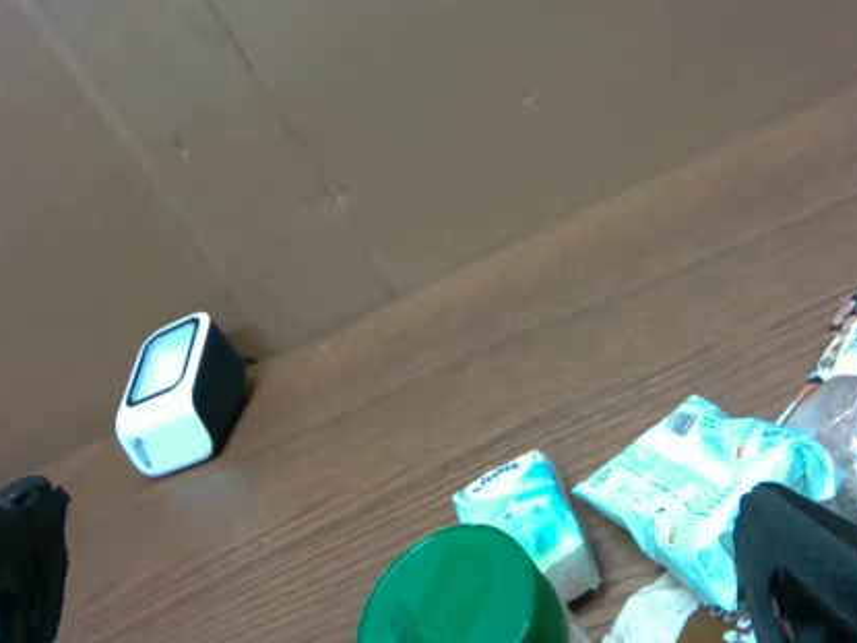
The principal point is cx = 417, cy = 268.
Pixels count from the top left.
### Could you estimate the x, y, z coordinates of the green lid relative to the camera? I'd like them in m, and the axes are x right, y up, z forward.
(0.014, -0.105, 0.217)

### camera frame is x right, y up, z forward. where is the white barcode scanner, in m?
(-0.195, -0.113, 0.557)

